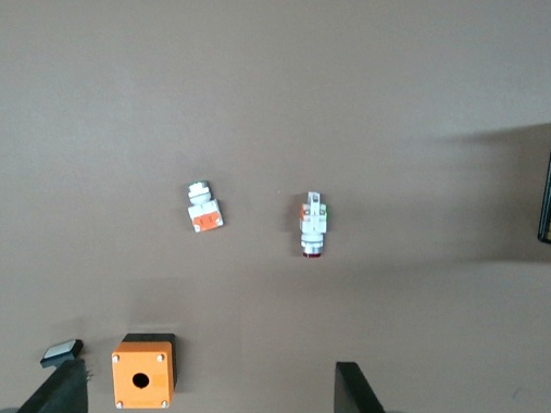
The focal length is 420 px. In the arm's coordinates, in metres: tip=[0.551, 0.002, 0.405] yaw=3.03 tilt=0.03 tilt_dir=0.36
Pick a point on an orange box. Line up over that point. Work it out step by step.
Orange box: at (145, 357)
Going straight down, the gripper lands at: (237, 241)
Error right in the picture ≈ -0.119 m
Error up in the picture ≈ -0.139 m
Picture right, in the arm's axes = (cos(yaw), sin(yaw)) = (cos(3.03), sin(3.03)) = (-0.994, 0.111)
Picture up, in the arm's axes = (-sin(yaw), cos(yaw)) = (-0.111, -0.994)
Move = error right * picture right + error up * picture up = -0.119 * (-0.994, 0.111) + (-0.139) * (-0.111, -0.994) = (0.134, 0.125) m
Goal = tip + move = (0.551, 0.002) + (0.134, 0.125) = (0.685, 0.127) m
Length of the move = sqrt(0.134^2 + 0.125^2) = 0.183 m
Lined up before moving (within 0.02 m)? 0.183 >= 0.02, so no
